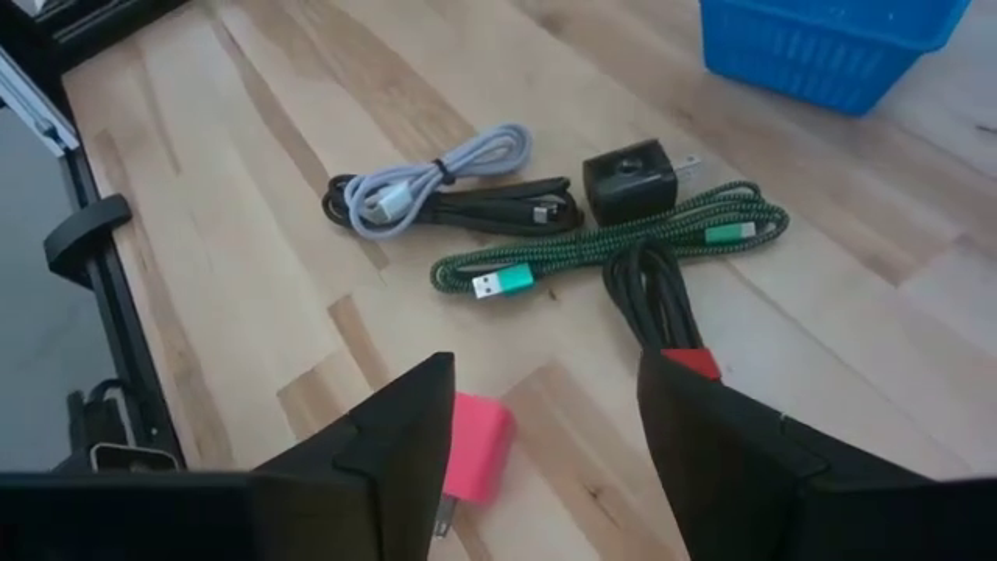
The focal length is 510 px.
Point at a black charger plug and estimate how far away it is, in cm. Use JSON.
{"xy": [631, 176], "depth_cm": 24.5}
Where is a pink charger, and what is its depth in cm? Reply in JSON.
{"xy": [483, 418], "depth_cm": 20.3}
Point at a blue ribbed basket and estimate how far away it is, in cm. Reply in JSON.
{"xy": [826, 52], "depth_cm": 24.1}
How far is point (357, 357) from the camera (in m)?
0.26
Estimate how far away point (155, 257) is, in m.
0.32
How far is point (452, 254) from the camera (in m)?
0.28
